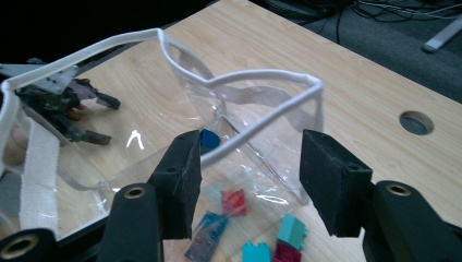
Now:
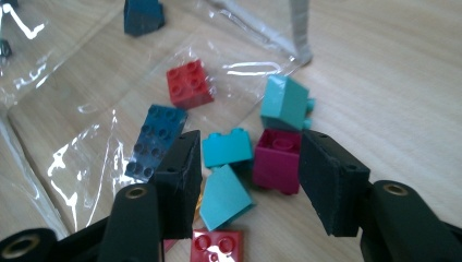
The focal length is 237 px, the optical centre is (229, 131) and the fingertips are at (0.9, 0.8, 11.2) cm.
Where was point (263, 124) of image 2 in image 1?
[276, 241]
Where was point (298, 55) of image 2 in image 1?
[300, 198]
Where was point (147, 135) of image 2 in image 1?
[203, 231]
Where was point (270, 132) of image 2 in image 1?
[280, 247]
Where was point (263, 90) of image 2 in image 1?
[277, 215]
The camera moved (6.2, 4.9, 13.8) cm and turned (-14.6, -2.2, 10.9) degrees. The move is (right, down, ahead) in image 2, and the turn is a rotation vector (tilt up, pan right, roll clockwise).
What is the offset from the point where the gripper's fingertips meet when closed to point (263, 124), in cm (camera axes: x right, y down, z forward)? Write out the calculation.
Same point in image 1: (276, 241)
Lens distortion: small
Without the rotation = (276, 241) rotated by (14.6, 2.2, -10.9) degrees = (295, 164)
Parallax in y = 164 − 124 = 40 px
Pixels from centre = 164 − 131 = 33 px
Depth = (focal length × move down − pixels from centre × move ahead) / parallax = (237 × 4.9 − 33 × 13.8) / 40 = (1161.3 − 455.4) / 40 = 705.9 / 40 = 17.6 cm
Right of the camera = (x − centre x) × depth / focal length = (263 − 229) × 17.6 / 237 = 2.5 cm
Down from the camera = (y − centre y) × depth / focal length = (124 − 131) × 17.6 / 237 = -0.5 cm
From the fingertips = (right, down, depth) − fingertips = (2.5, -0.5, 17.6) − (0.9, 0.8, 11.2) = (1.6, -1.3, 6.4) cm
Is that point where the fingertips would close? no
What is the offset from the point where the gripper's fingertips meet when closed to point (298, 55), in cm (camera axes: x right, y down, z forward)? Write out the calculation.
Same point in image 1: (300, 198)
Lens distortion: small
Without the rotation = (300, 198) rotated by (14.6, 2.2, -10.9) degrees = (313, 122)
Parallax in y = 122 − 55 = 67 px
Pixels from centre = 122 − 131 = -9 px
Depth = (focal length × move down − pixels from centre × move ahead) / parallax = (237 × 4.9 − (-9) × 13.8) / 67 = (1161.3 − (-124.2)) / 67 = 1285.5 / 67 = 19.2 cm
Right of the camera = (x − centre x) × depth / focal length = (298 − 229) × 19.2 / 237 = 5.6 cm
Down from the camera = (y − centre y) × depth / focal length = (55 − 131) × 19.2 / 237 = -6.2 cm
From the fingertips = (right, down, depth) − fingertips = (5.6, -6.2, 19.2) − (0.9, 0.8, 11.2) = (4.7, -7.0, 8.0) cm
Is that point where the fingertips would close? no
